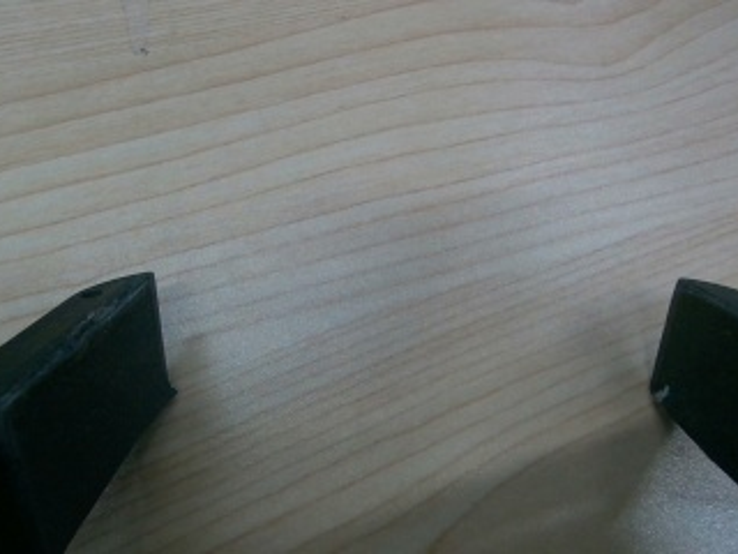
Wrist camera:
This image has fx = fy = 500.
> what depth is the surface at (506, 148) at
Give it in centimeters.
12.0 centimeters
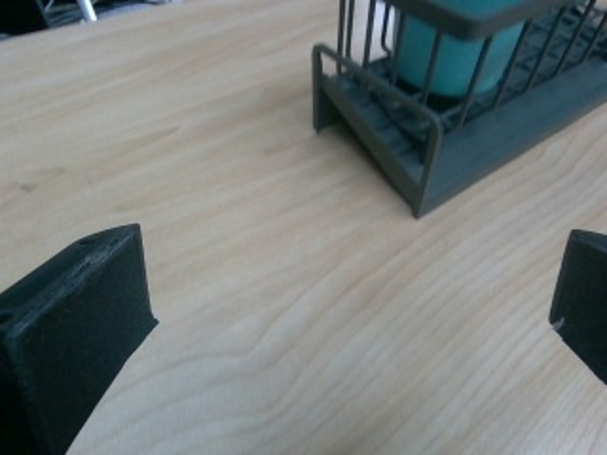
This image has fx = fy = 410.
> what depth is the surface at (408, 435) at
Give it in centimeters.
15.2 centimeters
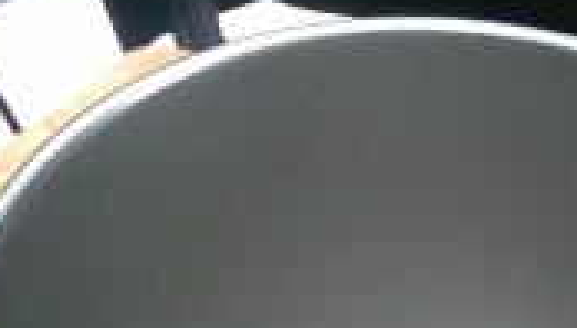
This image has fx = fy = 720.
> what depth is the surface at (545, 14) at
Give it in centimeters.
118.4 centimeters
